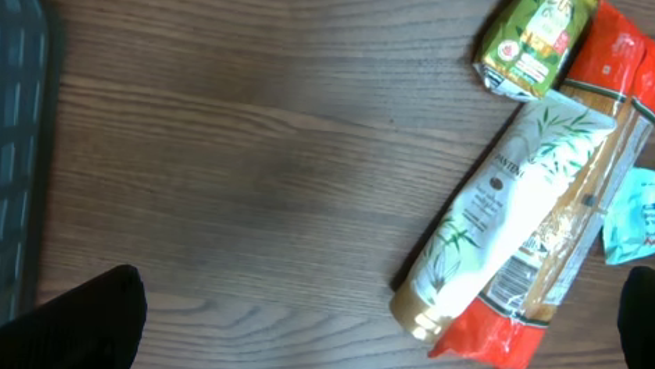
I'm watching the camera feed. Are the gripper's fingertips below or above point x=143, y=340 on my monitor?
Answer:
Above
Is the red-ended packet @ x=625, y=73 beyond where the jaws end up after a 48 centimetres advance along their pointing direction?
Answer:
No
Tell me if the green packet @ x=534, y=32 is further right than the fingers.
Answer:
Yes
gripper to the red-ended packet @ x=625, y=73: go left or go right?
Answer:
right
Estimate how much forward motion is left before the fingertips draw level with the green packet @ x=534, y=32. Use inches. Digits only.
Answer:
9.6
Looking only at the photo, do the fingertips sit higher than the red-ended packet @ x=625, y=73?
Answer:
No
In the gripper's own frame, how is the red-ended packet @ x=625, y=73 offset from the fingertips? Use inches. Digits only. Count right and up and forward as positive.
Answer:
7.1, -1.3, 9.4
